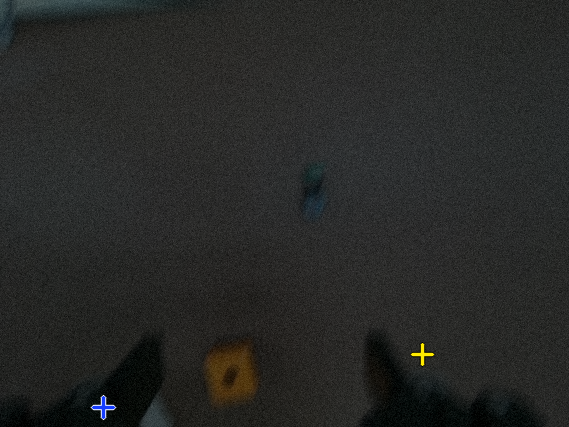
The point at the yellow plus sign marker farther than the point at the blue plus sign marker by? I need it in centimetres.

52.3 cm

